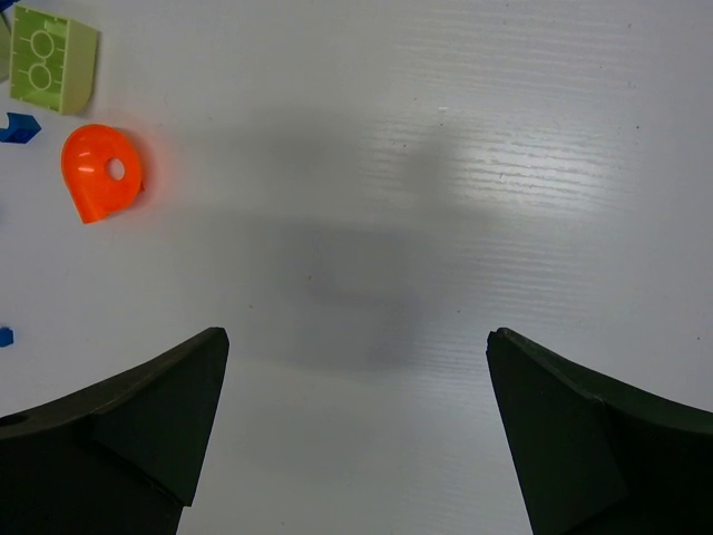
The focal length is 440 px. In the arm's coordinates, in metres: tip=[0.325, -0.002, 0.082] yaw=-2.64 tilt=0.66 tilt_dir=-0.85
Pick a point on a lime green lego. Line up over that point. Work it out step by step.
Lime green lego: pixel (52, 58)
Going straight down, the gripper lands at: (388, 275)
Gap right in the image: about -0.170 m
Gap up in the image: about 0.114 m
Image right, in the arm's axes = (cos(yaw), sin(yaw)) = (cos(-2.64), sin(-2.64)) = (-0.877, -0.481)
Image up, in the arm's axes = (-sin(yaw), cos(yaw)) = (0.481, -0.877)
Move = gap right * image right + gap up * image up = -0.170 * (-0.877, -0.481) + 0.114 * (0.481, -0.877) = (0.204, -0.018) m
Target = tip + move = (0.325, -0.002) + (0.204, -0.018) = (0.529, -0.020) m
Distance to move = sqrt(0.204^2 + (-0.018)^2) = 0.205 m
Lined up already (within 0.02 m)? 0.205 >= 0.02, so no
